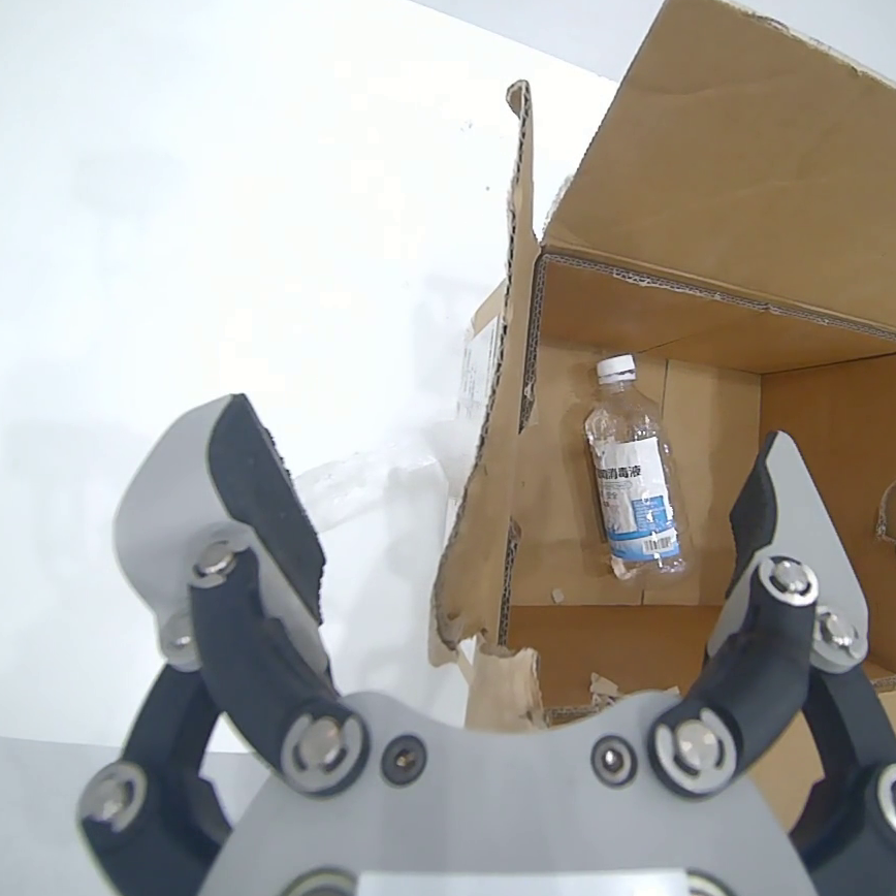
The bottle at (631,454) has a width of 6.0 cm.
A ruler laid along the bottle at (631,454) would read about 17.3 cm.
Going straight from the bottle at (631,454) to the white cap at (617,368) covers 7.2 cm.
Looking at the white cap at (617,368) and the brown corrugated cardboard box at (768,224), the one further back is the white cap.
